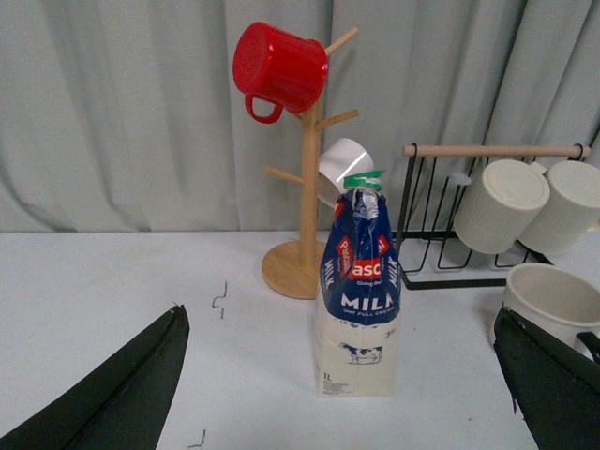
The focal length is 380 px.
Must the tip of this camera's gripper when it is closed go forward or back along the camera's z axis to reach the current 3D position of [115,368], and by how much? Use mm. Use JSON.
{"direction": "back", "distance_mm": 28}

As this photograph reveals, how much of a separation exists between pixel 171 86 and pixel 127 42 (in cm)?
6.6

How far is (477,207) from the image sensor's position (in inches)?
17.40

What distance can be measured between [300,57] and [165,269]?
34.6 cm

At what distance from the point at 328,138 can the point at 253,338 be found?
0.927 ft

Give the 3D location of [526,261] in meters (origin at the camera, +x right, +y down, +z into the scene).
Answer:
(0.331, 0.044, 0.543)

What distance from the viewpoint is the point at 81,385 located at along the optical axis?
0.228 ft

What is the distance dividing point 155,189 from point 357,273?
397mm

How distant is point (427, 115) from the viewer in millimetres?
522

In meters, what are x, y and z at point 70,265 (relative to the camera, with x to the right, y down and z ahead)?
(-0.334, 0.051, 0.541)

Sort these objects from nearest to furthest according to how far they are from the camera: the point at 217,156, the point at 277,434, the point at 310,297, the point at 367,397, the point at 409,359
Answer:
the point at 277,434 < the point at 367,397 < the point at 409,359 < the point at 310,297 < the point at 217,156

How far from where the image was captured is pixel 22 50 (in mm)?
432

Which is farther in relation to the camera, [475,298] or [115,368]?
[475,298]

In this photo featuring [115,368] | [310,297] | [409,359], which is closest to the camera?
[115,368]

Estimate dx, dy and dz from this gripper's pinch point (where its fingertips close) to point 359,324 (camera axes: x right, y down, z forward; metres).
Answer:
(0.038, 0.053, 0.193)

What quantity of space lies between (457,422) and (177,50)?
50.3 centimetres

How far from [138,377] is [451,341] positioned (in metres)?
0.420

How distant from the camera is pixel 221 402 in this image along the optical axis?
14.07 inches

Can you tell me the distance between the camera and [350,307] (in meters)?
0.288

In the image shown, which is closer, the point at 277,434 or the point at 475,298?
the point at 277,434

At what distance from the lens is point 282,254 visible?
1.796 feet

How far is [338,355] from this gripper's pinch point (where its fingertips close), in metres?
0.240

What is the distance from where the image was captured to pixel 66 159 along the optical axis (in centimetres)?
51.7

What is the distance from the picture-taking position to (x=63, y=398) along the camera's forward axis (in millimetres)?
66

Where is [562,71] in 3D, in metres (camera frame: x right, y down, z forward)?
(0.338, -0.205, 0.477)

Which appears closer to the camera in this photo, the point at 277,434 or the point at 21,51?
the point at 277,434

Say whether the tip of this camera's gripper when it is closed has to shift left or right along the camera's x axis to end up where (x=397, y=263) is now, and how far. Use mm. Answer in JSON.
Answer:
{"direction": "right", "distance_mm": 68}
